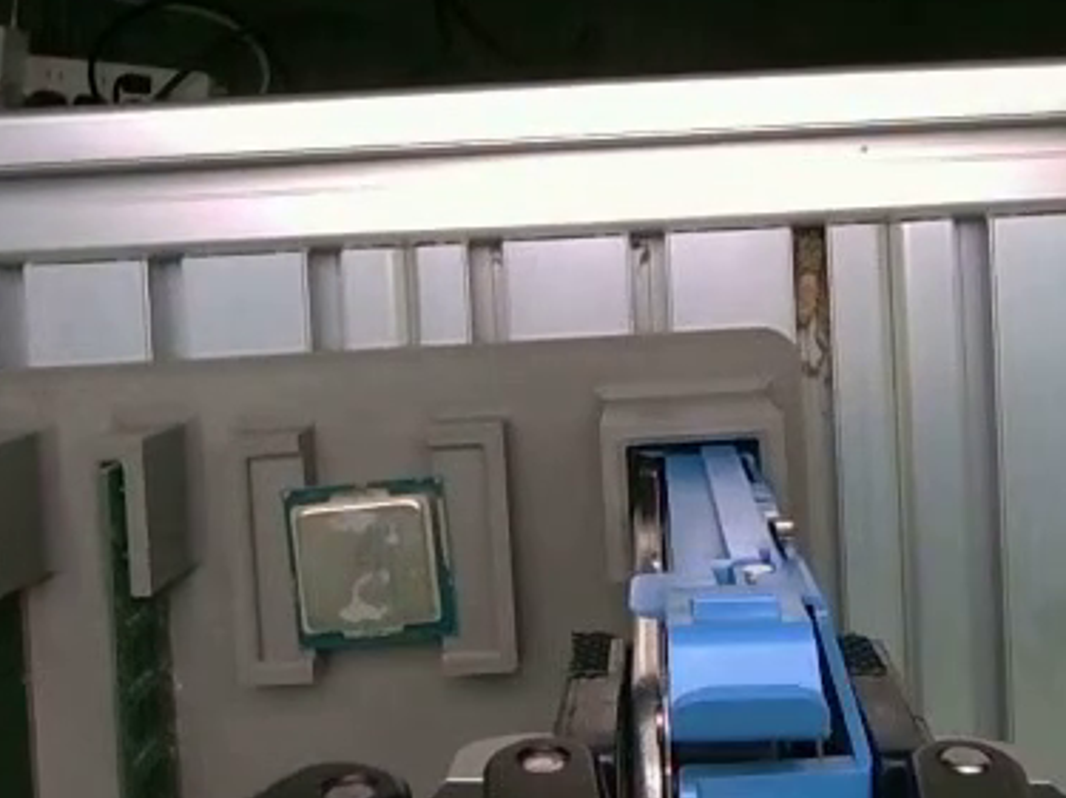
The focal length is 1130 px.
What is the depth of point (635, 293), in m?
0.28
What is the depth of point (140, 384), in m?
0.27
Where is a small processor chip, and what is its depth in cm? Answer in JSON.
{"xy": [368, 549], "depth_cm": 25.7}
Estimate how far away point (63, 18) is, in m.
1.11
